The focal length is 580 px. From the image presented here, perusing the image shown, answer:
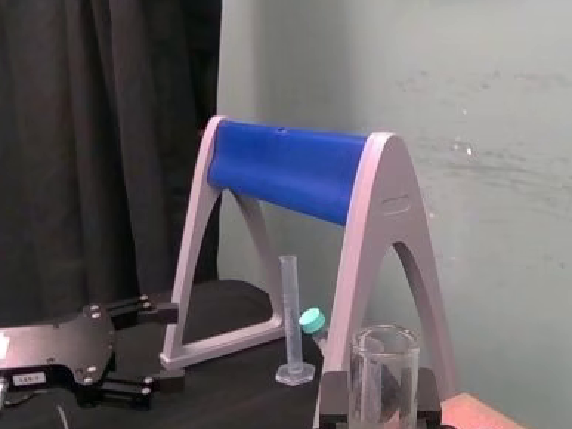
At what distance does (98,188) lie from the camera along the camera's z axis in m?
1.10

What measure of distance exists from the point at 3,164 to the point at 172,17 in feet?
1.62

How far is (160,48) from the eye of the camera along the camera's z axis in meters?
0.98

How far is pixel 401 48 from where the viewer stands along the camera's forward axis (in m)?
0.92

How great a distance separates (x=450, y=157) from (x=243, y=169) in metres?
0.41

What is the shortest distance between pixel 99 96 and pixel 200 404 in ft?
2.22

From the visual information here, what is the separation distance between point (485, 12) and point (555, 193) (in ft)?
0.86

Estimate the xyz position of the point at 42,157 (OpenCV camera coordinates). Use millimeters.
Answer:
(-477, -114, 1188)

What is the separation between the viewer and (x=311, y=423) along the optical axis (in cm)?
55.0

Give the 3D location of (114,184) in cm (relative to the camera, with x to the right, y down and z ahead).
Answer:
(-31.5, -5.8, 111.3)

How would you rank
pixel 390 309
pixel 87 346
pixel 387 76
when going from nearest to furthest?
pixel 87 346
pixel 387 76
pixel 390 309

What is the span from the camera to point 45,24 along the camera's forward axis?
3.717 feet

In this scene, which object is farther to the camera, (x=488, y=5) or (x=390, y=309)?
(x=390, y=309)

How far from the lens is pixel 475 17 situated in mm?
780

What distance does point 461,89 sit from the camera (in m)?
0.82

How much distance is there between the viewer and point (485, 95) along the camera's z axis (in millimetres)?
788

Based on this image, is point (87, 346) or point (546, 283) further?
point (546, 283)

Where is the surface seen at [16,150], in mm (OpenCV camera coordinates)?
(-537, -131, 1216)

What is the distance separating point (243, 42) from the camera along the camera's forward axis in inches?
54.50

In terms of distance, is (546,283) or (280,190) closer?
(280,190)

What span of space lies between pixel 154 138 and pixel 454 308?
0.56 metres

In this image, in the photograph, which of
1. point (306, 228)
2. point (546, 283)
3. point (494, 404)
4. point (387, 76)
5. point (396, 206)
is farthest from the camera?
point (306, 228)

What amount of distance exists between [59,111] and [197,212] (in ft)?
2.11
